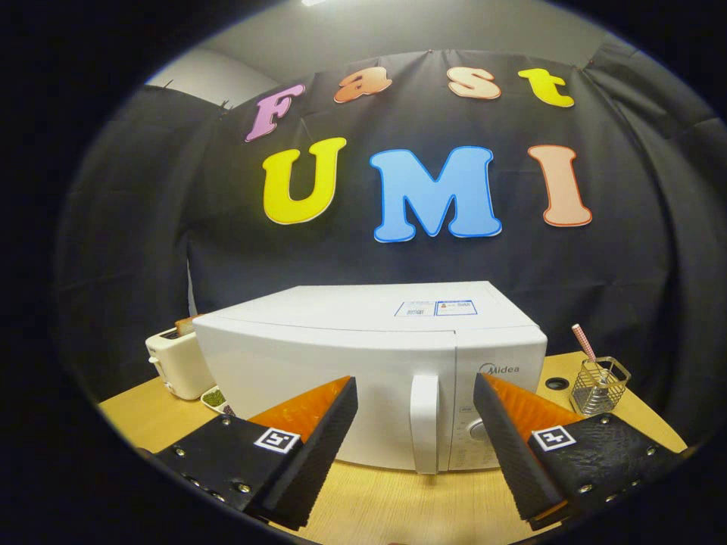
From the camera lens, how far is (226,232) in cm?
83.1

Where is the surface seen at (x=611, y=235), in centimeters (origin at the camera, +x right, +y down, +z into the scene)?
(62.7, -12.7, 39.3)

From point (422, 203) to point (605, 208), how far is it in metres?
0.514

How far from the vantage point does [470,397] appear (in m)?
0.162

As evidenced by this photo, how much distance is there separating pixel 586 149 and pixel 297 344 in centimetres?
86.2

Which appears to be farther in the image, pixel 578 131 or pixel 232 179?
pixel 232 179

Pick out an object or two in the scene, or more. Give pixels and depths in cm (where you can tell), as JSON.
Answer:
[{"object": "silvery wire basket", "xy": [597, 385]}, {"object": "toaster", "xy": [176, 365]}, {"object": "small dish", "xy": [214, 398]}, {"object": "white microwave", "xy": [373, 378], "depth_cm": 18.7}, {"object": "small white-and-blue sticker", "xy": [439, 309], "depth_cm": 25.1}, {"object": "straw", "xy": [583, 342], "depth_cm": 26.8}]

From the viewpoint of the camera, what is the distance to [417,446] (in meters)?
0.152

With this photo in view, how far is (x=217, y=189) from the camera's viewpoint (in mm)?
852

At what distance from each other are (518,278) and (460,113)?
580 millimetres

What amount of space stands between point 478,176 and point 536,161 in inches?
7.17

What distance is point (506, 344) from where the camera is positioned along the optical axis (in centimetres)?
14.8

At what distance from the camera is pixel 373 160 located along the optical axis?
0.639 meters

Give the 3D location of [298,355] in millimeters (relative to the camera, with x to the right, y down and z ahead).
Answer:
(-61, 83, 208)

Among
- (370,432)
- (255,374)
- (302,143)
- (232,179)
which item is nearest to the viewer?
(370,432)

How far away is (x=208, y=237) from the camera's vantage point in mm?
865

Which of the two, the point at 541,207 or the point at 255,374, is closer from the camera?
the point at 255,374

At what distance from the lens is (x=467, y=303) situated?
10.37 inches
